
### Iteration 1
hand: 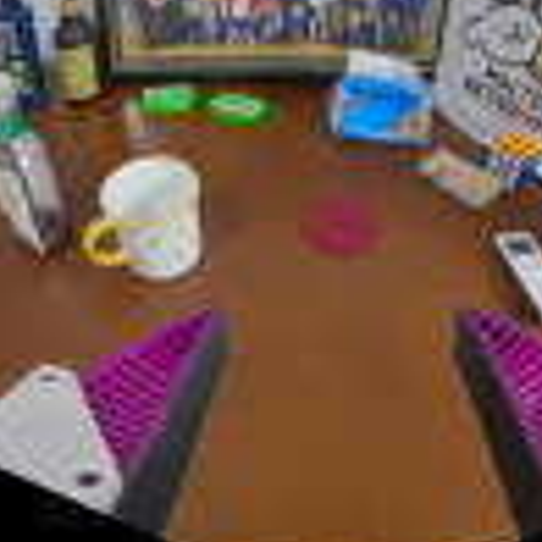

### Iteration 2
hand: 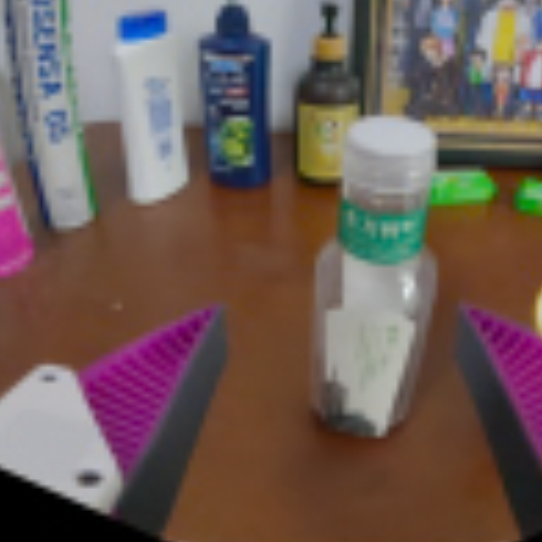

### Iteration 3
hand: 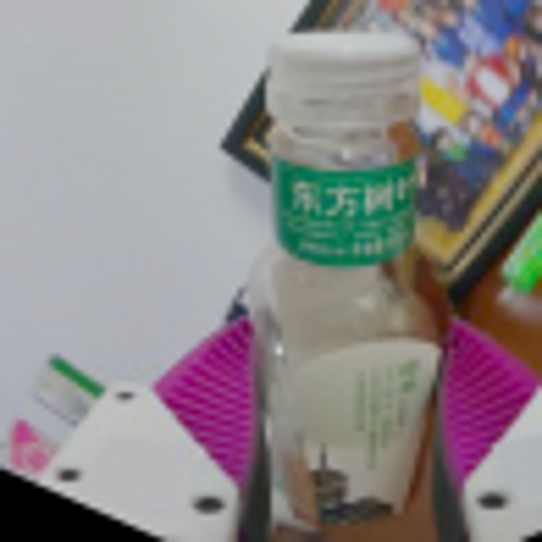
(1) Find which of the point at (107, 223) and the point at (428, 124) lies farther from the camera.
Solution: point at (107, 223)
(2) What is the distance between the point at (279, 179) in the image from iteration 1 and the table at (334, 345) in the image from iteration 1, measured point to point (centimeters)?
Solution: 24.1
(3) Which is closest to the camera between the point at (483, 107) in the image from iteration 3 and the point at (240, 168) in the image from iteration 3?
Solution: point at (483, 107) in the image from iteration 3
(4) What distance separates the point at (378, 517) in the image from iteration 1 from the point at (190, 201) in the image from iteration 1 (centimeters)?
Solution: 32.0
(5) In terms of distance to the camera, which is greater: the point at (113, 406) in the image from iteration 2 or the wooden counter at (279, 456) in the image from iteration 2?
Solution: wooden counter at (279, 456) in the image from iteration 2
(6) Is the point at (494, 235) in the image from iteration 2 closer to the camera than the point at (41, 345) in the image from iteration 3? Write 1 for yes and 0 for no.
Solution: 1
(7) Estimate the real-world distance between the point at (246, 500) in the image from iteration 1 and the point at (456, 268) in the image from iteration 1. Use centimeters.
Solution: 32.8
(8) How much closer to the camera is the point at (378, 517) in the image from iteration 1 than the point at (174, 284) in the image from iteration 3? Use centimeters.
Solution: 39.7
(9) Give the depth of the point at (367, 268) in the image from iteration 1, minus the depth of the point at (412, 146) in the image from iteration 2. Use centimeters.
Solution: 31.8
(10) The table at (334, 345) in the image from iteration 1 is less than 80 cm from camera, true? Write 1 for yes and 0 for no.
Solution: 1
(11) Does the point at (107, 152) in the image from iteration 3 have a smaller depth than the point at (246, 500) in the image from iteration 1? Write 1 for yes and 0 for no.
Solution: 0
